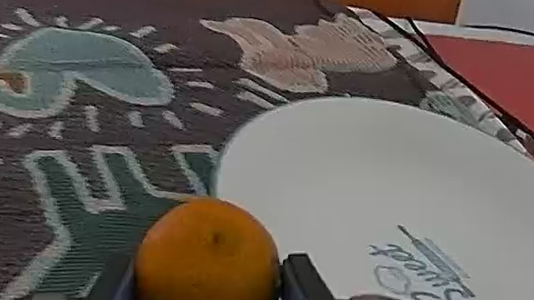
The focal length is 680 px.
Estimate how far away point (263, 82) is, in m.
0.437
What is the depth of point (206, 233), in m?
0.130
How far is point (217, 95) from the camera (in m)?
0.416
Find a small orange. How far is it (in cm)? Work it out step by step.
Location: (208, 258)
Edge pixels: (136, 278), (277, 278)
Apparent size = 277 - 136 = 141 px
Real size ≈ 2.8 cm
Distance from the camera = focal length · real size / apparent size = 680 · 2.8 / 141 = 13.5 cm
